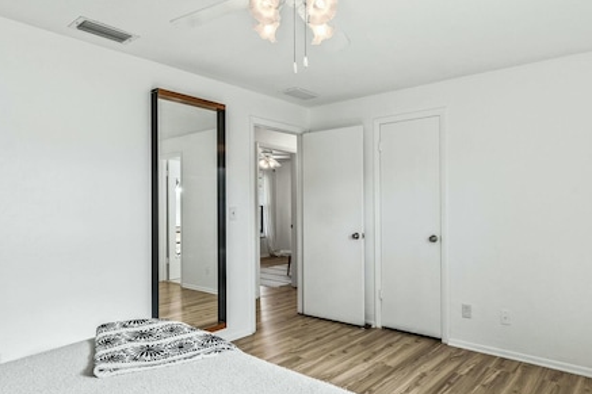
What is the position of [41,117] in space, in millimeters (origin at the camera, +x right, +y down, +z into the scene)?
(-1598, -503, 2544)

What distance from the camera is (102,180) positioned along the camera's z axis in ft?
9.23

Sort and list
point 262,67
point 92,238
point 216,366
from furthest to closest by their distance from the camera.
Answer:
point 262,67 → point 92,238 → point 216,366

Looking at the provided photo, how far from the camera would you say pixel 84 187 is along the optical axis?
272 cm

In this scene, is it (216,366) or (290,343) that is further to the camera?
(290,343)

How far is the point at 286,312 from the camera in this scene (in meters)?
4.67

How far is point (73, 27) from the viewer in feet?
8.29

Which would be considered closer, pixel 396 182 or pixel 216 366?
pixel 216 366

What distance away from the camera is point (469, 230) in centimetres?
342

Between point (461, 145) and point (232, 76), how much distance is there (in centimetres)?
212

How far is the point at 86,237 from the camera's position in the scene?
2.71 m

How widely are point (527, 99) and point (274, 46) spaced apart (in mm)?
2063

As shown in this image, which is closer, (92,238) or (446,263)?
(92,238)

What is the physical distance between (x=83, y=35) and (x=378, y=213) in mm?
2908

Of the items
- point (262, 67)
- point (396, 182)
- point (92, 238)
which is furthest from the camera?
point (396, 182)

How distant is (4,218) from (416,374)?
2918 mm

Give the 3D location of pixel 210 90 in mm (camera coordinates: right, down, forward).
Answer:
(-761, -962, 3581)

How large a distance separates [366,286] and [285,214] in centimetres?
555

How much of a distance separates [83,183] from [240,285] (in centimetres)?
167

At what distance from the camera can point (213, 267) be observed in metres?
3.55

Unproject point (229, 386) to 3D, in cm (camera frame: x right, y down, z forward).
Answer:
(-21, 62, 128)

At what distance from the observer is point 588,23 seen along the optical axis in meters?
2.38

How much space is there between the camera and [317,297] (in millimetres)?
4408
